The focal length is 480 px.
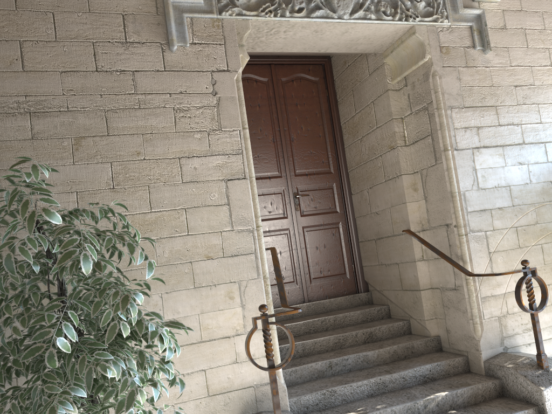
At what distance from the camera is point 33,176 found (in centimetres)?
147

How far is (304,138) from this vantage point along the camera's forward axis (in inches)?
159

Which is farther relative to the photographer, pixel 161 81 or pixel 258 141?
pixel 258 141

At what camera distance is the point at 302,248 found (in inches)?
154

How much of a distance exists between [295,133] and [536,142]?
1.79 meters

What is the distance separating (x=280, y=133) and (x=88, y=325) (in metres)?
2.67

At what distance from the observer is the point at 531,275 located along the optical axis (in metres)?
2.75

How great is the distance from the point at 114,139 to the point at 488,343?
2.48 m

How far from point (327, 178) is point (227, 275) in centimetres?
183

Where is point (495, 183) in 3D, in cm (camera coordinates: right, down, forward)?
(143, -30, 311)

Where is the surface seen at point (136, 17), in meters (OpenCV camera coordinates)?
(-0.73, -1.10, 2.49)

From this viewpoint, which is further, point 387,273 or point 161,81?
point 387,273

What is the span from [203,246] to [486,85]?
7.12 ft

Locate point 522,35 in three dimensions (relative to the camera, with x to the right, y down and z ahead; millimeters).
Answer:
(1713, -1343, 3316)

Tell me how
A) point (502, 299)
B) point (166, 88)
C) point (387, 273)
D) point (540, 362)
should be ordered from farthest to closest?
point (387, 273), point (502, 299), point (540, 362), point (166, 88)

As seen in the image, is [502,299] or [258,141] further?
[258,141]

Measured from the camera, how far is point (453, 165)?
303 centimetres

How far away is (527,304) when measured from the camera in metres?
3.08

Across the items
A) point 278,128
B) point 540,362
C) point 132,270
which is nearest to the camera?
point 132,270

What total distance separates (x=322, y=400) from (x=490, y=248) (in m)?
1.43

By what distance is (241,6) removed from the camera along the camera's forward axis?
2671mm

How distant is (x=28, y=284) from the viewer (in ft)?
5.46

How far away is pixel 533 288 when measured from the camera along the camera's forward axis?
10.2 feet
